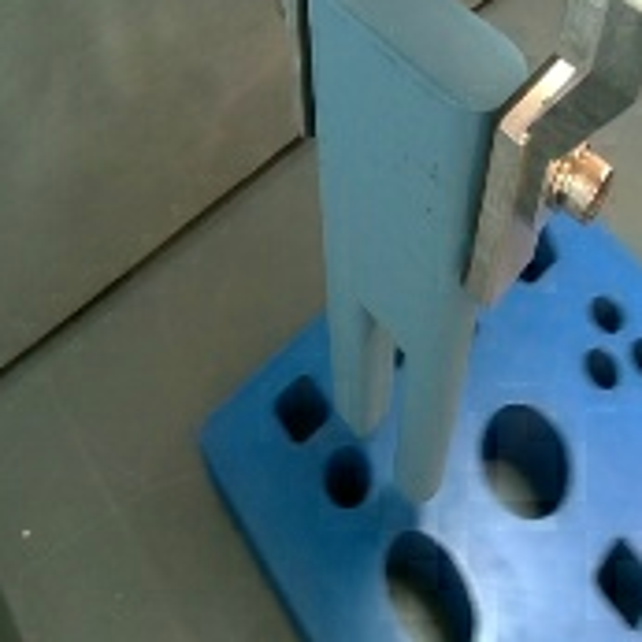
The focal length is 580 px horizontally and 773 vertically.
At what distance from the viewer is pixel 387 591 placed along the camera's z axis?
28.7 centimetres

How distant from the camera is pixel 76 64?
1.081 ft

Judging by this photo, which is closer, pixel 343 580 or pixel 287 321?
pixel 343 580

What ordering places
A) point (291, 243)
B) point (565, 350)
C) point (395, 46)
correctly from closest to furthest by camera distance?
point (395, 46), point (565, 350), point (291, 243)

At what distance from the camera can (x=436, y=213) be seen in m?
0.135

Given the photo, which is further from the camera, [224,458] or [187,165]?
[187,165]

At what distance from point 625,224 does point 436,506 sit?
235mm

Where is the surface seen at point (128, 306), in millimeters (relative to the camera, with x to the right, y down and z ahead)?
(-117, -7, 365)

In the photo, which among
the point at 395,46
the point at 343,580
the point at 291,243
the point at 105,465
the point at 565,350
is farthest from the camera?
the point at 291,243

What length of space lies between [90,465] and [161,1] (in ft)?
0.668

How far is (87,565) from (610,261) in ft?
0.991

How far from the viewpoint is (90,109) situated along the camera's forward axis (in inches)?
13.32

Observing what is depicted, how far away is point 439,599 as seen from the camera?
282 millimetres

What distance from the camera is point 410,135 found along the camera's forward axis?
0.129m

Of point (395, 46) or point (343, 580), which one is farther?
point (343, 580)

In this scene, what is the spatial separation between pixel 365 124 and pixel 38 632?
253 millimetres

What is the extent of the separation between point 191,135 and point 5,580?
211 millimetres

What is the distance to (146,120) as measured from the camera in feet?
1.170

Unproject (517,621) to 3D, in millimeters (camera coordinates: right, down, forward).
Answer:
(82, 94, 237)

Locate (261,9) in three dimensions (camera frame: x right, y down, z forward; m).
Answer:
(-0.039, -0.154, 0.381)

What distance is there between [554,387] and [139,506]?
218 millimetres

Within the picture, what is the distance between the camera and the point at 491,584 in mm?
244

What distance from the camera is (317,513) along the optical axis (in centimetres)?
25.8
